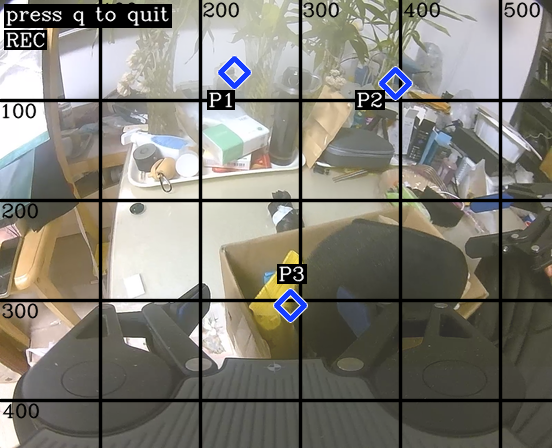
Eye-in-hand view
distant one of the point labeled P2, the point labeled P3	The point labeled P2.
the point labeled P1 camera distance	95cm.
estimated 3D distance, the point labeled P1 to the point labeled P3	107cm.
